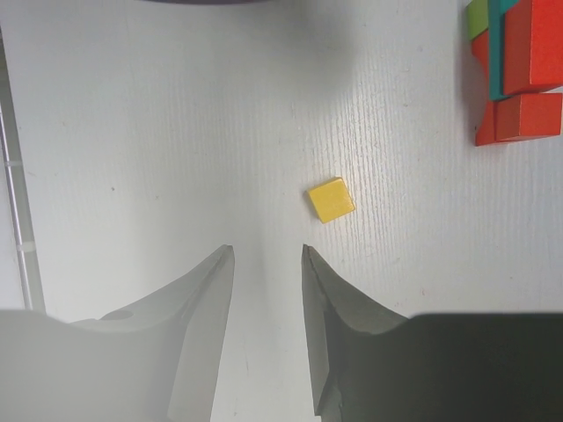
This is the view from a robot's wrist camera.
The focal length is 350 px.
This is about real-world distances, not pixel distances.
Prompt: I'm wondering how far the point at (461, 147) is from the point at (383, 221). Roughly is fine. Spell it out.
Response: seventy-eight millimetres

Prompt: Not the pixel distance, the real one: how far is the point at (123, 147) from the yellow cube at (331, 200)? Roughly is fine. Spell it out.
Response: one hundred fifty-nine millimetres

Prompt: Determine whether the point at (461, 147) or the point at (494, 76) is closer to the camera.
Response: the point at (494, 76)

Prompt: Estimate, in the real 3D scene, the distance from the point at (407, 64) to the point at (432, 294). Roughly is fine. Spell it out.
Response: one hundred seventy-two millimetres

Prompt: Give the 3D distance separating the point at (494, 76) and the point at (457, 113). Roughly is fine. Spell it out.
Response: thirty-seven millimetres

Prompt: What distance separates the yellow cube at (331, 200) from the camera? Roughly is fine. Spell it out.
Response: two hundred thirty-four millimetres

